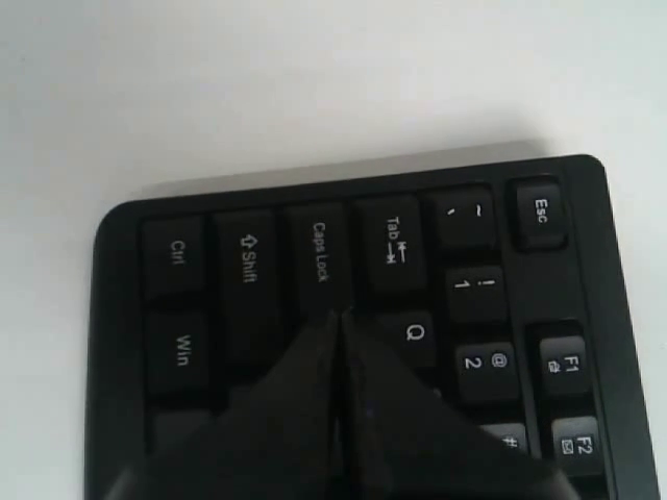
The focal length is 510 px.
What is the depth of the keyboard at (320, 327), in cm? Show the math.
Real size ≈ 13.9 cm
Opposite edges: (90, 327), (631, 327)
Apparent size = 631 - 90 = 541 px
Depth = focal length · real size / apparent size = 510 · 13.9 / 541 = 13.1 cm
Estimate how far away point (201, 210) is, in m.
0.138
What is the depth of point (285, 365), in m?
0.089
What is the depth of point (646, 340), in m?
0.146
